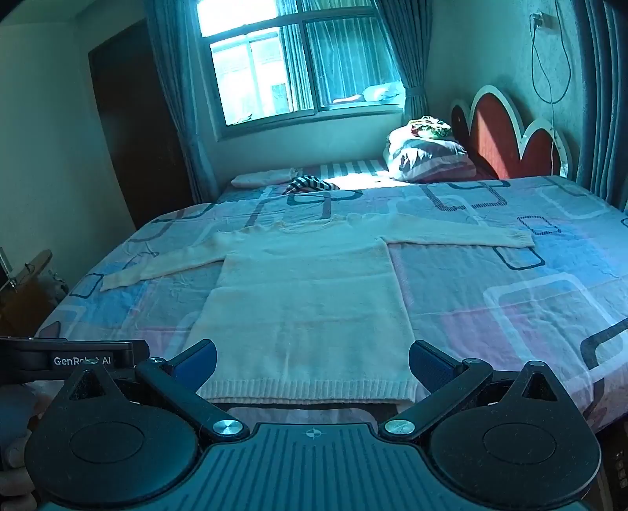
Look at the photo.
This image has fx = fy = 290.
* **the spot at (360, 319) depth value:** 0.5 m
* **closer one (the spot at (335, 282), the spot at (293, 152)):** the spot at (335, 282)
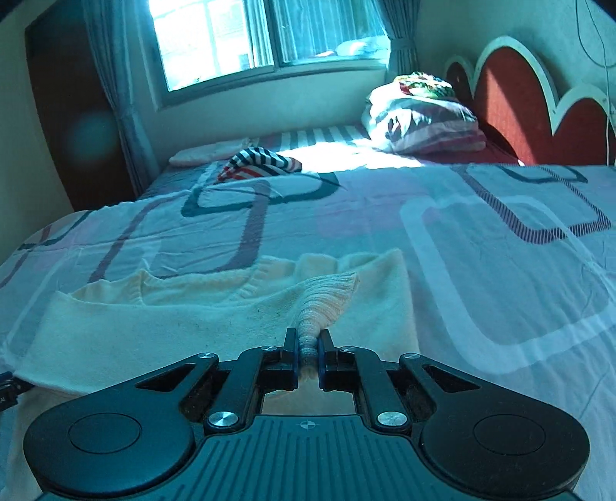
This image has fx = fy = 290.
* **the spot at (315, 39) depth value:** 1.5 m
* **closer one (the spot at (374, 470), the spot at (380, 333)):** the spot at (374, 470)
